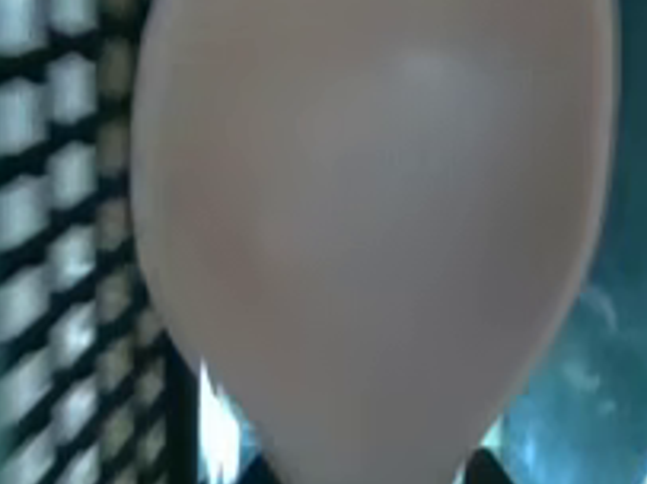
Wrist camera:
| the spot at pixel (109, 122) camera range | 15.2 cm |
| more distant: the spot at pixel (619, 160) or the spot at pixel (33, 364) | the spot at pixel (619, 160) |
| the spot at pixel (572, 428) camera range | 20.7 cm |
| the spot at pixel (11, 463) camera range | 14.0 cm |
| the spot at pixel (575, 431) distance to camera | 20.7 cm |
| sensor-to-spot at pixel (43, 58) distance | 13.3 cm |
